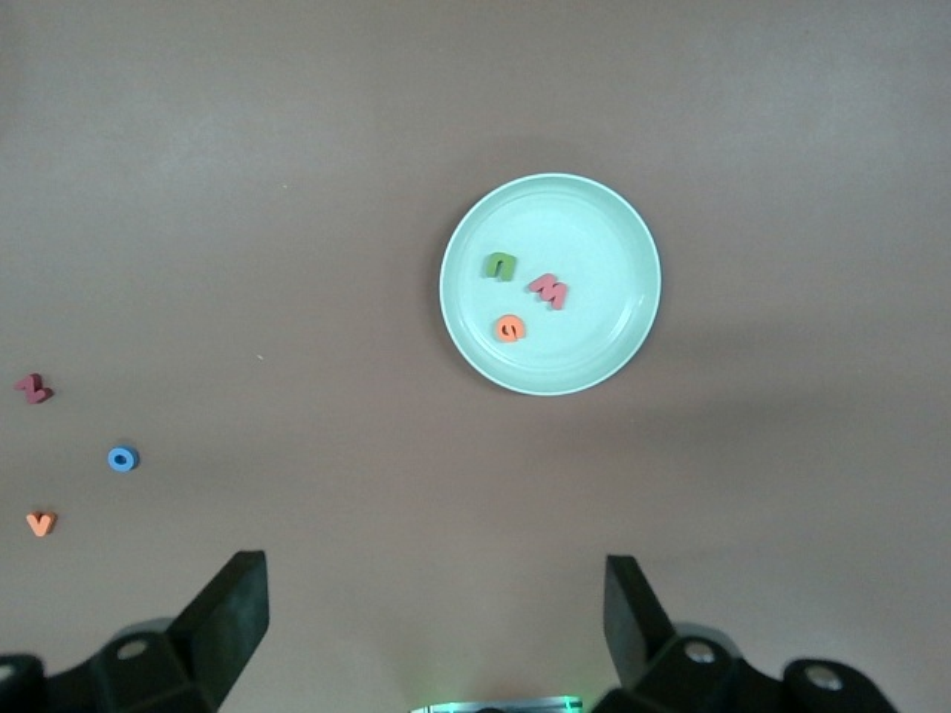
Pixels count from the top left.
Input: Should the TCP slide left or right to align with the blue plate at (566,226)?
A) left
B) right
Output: B
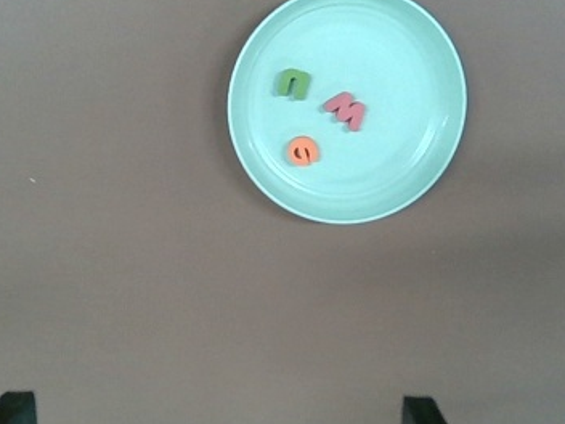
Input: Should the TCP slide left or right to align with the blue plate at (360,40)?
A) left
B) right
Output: B
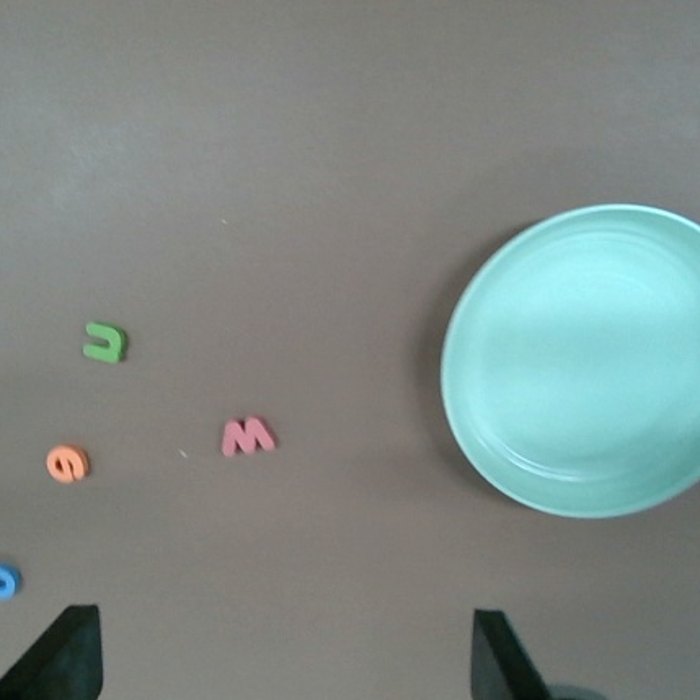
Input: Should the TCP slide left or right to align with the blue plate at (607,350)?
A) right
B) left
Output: A
